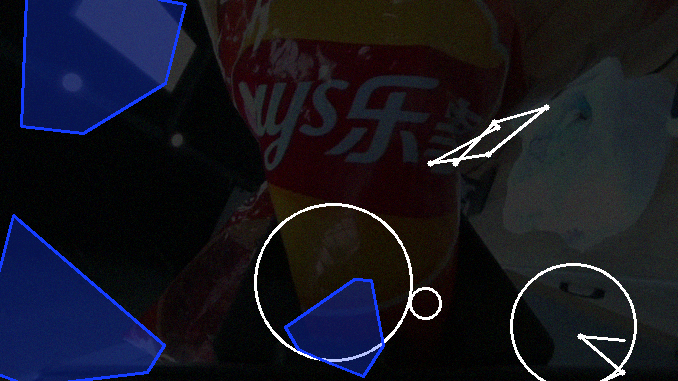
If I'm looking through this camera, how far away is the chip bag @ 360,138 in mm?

Its depth is about 66 mm.

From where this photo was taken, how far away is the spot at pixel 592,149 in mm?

Estimated at 441 mm.

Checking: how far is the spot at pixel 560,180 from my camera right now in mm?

Roughly 478 mm from the viewpoint.

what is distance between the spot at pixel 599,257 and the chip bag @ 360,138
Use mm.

About 563 mm apart.

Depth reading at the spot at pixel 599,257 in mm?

It's roughly 488 mm from the lens.

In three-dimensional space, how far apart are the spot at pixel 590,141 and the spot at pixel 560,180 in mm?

Roughly 63 mm in a straight line.

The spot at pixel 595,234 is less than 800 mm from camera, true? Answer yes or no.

yes

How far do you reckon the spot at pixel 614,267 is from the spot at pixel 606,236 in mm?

They're about 48 mm apart.

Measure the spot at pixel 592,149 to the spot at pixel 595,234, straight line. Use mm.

Best guess: 130 mm.

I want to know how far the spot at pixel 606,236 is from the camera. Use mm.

Roughly 474 mm.

